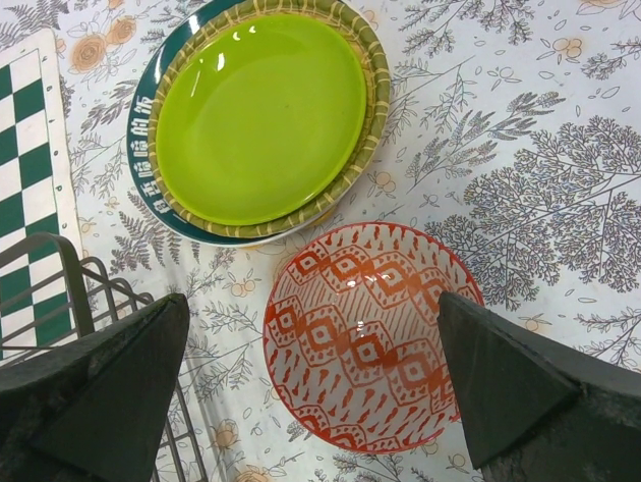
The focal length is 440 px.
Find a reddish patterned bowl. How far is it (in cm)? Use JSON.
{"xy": [350, 335], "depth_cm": 27.6}
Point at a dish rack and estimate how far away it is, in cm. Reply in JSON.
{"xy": [80, 272], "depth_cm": 22.5}
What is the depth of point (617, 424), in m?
0.06
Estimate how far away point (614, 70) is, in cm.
26.8
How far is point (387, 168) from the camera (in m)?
0.30
